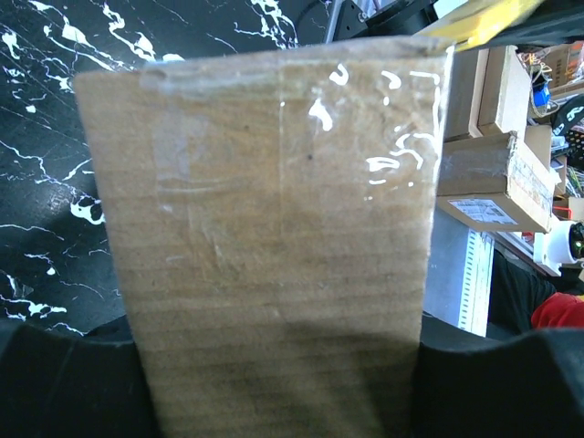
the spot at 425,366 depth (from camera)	6.4 cm
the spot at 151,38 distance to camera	35.9 cm
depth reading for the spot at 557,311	101.8 cm
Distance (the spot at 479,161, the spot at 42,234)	60.6 cm
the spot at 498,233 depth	77.7 cm
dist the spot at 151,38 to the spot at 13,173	18.5 cm
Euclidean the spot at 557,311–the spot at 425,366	122.9 cm
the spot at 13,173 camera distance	28.4 cm
